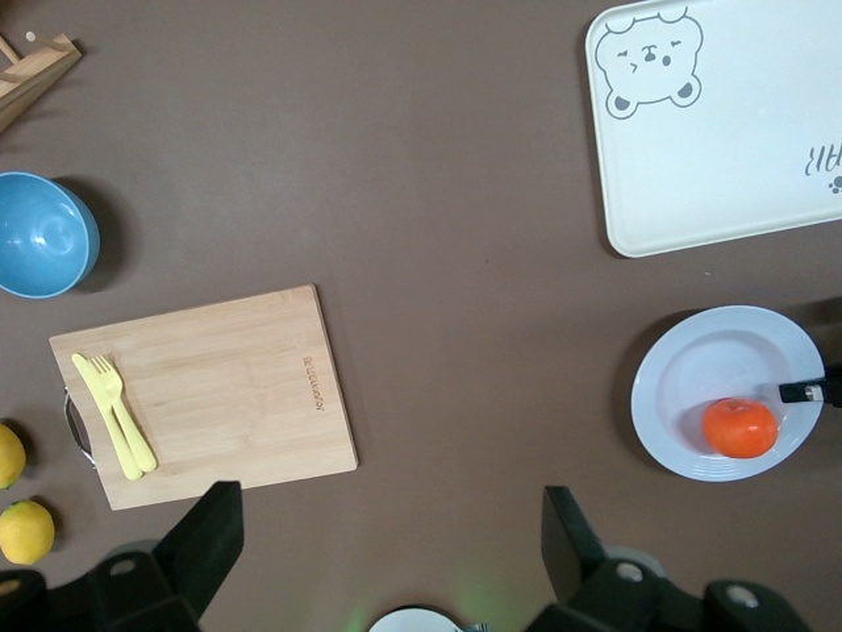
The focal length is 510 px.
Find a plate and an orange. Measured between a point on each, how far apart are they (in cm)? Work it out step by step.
Plate: pixel (734, 349), depth ≈ 61.2 cm
Orange: pixel (741, 428), depth ≈ 57.0 cm
Offset across the image ≈ 8.9 cm
Depth offset = 61.2 - 57.0 = 4.2 cm
Total distance = √(offset across the image² + depth offset²) = √(8.9² + 4.2²) = 9.8 cm
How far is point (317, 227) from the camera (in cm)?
59.2
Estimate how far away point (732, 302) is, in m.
0.608
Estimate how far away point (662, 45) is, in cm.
54.5
